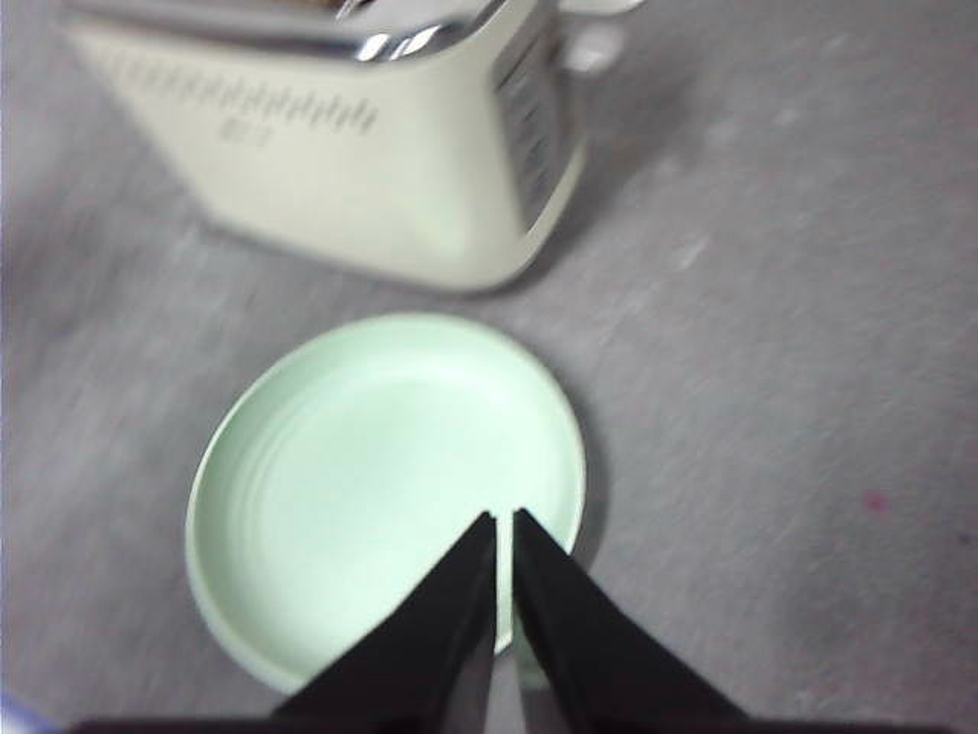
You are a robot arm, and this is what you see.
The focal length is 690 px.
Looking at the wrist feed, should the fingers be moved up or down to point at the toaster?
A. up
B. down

A. up

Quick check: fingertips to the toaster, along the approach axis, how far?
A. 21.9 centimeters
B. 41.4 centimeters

A. 21.9 centimeters

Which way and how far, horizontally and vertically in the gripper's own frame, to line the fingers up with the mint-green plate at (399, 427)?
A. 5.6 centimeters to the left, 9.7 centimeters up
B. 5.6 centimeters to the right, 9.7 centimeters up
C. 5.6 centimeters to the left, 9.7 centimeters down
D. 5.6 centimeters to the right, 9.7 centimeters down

C. 5.6 centimeters to the left, 9.7 centimeters down

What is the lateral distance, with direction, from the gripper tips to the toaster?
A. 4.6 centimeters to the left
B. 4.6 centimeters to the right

A. 4.6 centimeters to the left

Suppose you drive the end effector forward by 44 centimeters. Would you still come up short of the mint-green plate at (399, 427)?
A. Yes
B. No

B. No

